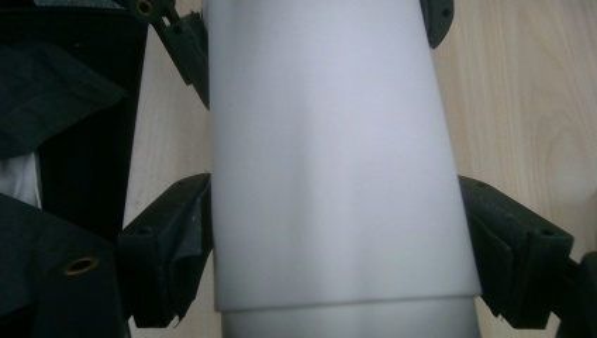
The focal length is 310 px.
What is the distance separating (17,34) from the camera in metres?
0.314

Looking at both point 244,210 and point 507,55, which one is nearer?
point 244,210

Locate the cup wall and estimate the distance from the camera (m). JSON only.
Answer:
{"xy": [331, 162], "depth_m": 0.064}

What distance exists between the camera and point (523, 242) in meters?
0.064

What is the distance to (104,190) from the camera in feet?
0.816

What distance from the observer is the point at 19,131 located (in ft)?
0.753

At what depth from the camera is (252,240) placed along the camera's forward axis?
0.065 m

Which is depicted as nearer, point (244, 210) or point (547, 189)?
point (244, 210)

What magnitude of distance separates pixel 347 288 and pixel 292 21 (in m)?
0.061

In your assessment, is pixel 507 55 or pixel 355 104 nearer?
pixel 355 104

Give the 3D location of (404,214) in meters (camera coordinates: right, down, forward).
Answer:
(0.022, 0.010, 0.064)

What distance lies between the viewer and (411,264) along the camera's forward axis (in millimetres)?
63

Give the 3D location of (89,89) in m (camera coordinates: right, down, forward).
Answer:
(-0.185, -0.070, 0.269)

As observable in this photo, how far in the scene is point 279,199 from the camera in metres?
0.065

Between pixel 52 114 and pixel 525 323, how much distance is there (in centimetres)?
31.4

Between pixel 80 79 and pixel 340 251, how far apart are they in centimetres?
30.7

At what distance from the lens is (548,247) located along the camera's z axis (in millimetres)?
61

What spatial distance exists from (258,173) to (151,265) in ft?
0.095
